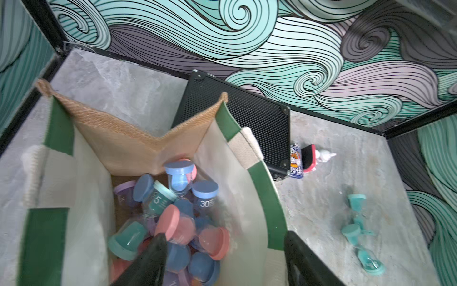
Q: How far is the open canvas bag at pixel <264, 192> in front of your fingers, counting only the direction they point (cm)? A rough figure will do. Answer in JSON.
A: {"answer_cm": 8}
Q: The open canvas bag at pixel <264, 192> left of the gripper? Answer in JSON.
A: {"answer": false}
